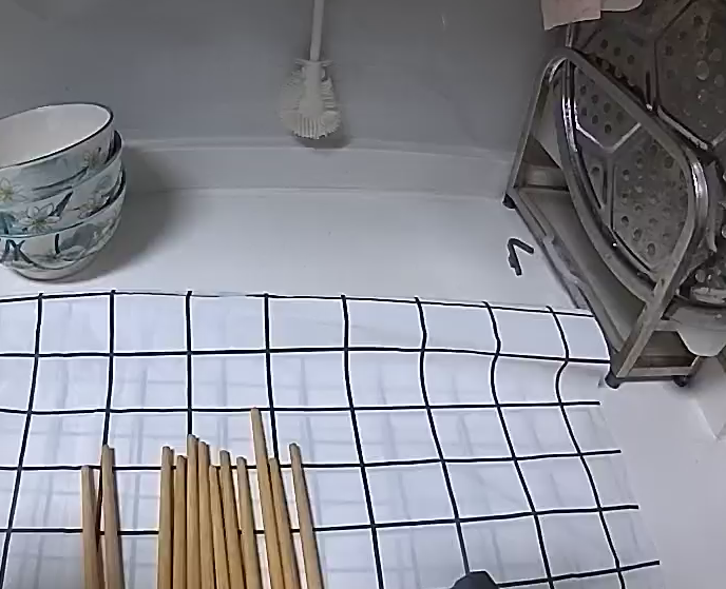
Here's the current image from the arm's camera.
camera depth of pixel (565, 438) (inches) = 15.3
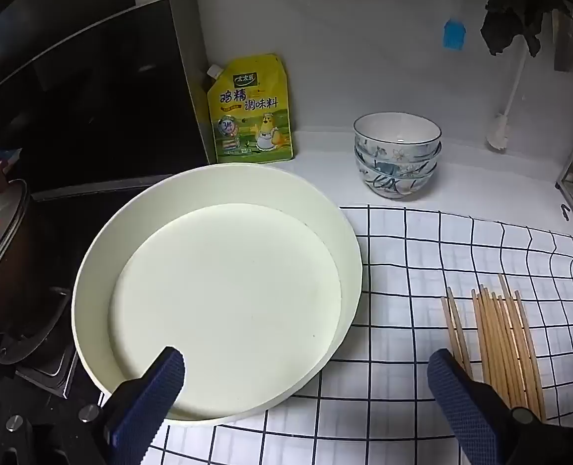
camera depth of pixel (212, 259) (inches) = 13.3
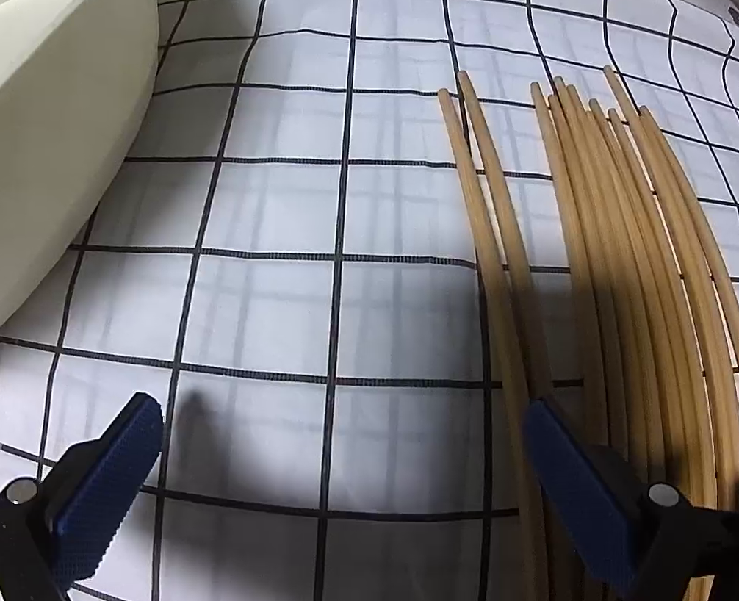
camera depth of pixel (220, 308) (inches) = 5.3
